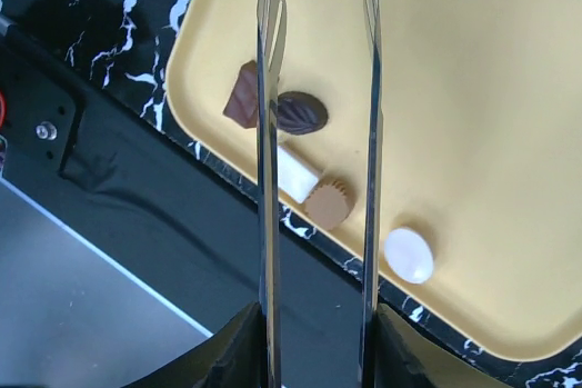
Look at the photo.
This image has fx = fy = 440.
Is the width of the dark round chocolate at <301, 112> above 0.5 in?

yes

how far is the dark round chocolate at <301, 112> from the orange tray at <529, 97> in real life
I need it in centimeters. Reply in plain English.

From the orange tray at <529, 97> to the dark round chocolate at <301, 112> it is 12.5 cm.

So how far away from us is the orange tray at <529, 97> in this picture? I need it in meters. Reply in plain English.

Measured from the camera, the orange tray at <529, 97> is 0.231 m away.

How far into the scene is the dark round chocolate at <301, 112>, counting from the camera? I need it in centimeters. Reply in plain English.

Measured from the camera, the dark round chocolate at <301, 112> is 25.5 cm away.

